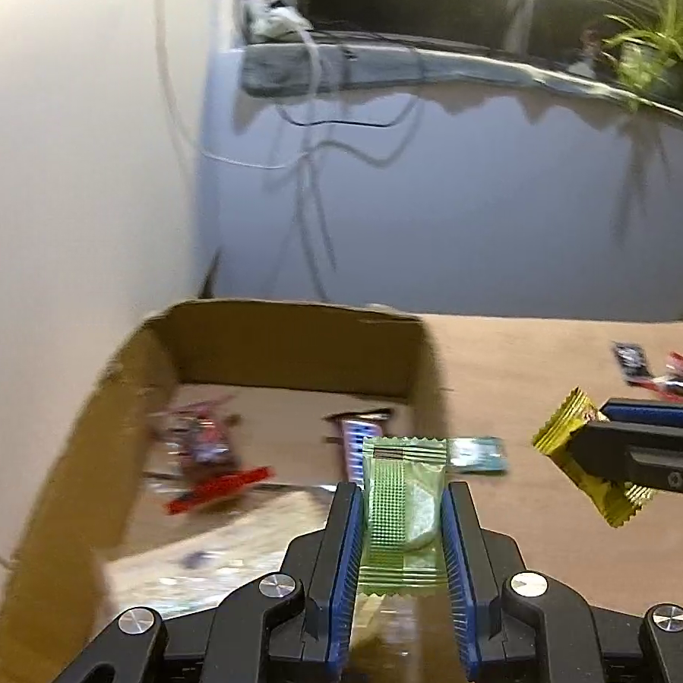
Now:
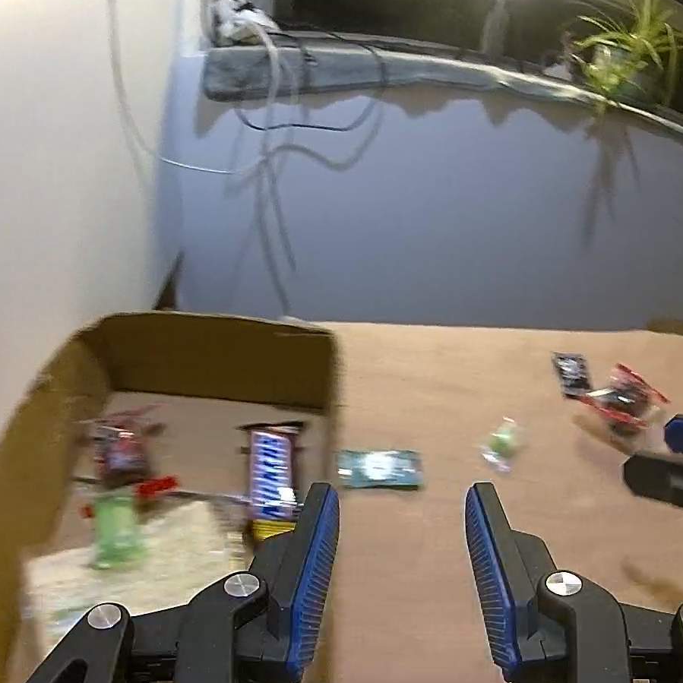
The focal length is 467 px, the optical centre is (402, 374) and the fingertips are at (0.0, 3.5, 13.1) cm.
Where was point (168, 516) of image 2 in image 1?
[263, 509]
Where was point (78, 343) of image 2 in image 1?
[148, 332]
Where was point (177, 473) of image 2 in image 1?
[268, 464]
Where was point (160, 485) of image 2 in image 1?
[250, 477]
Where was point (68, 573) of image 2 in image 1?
[150, 576]
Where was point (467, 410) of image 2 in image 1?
[539, 397]
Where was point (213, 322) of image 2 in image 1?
[293, 309]
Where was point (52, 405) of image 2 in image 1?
[123, 396]
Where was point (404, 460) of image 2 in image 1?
[489, 446]
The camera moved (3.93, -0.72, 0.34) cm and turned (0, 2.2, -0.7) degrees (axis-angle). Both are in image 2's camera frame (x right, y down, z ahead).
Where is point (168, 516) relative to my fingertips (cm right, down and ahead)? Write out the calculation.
In image 1: (263, 509)
Lens distortion: too large to triangulate
Estimated depth ≈ 18.6 cm
Right of the camera ≈ -10.7 cm
Down from the camera ≈ 6.5 cm
Offset = (right, down, depth) - fingertips = (-10.7, 6.5, 18.6) - (0.0, 3.5, 13.1) = (-10.7, 3.0, 5.5) cm
Is that point where the fingertips would close? no
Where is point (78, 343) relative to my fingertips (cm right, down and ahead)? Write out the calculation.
In image 1: (148, 332)
Lens distortion: too large to triangulate
Estimated depth ≈ 23.1 cm
Right of the camera ≈ -19.5 cm
Down from the camera ≈ -1.9 cm
Offset = (right, down, depth) - fingertips = (-19.5, -1.9, 23.1) - (0.0, 3.5, 13.1) = (-19.5, -5.4, 10.0) cm
Is that point where the fingertips would close? no
